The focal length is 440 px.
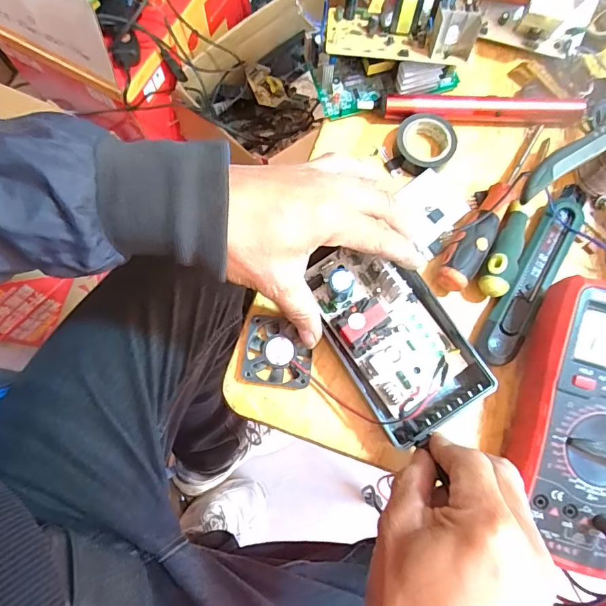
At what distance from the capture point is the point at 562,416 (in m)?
0.282

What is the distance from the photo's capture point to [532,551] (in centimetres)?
20.3

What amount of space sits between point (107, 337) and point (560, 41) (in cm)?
48.3

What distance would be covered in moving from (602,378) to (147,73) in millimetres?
783

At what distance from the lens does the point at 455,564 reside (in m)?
0.199

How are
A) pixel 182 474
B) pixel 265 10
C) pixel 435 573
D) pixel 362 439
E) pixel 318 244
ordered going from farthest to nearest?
pixel 265 10
pixel 182 474
pixel 362 439
pixel 318 244
pixel 435 573

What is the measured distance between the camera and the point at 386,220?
0.291m

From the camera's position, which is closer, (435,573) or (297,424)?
(435,573)

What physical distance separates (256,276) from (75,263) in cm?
10.2

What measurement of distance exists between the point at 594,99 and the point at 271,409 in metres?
0.374

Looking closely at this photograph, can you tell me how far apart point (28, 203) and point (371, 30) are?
0.956 ft

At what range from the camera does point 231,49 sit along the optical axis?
33.25 inches

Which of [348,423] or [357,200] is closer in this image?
[357,200]

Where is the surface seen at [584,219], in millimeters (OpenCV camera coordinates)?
(224, -66, 351)

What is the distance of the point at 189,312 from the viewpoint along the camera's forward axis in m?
0.430

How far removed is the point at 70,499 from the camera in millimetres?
397

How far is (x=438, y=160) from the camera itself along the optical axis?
35.9cm

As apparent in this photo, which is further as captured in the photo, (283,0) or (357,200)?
(283,0)

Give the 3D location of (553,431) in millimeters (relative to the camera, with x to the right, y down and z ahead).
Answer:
(160, 82, 282)

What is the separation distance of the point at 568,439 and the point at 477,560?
12.6 cm

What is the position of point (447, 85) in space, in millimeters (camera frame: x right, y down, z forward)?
(127, -191, 387)

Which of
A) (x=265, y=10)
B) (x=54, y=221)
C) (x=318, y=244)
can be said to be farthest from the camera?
(x=265, y=10)

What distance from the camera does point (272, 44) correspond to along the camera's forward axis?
0.907 meters
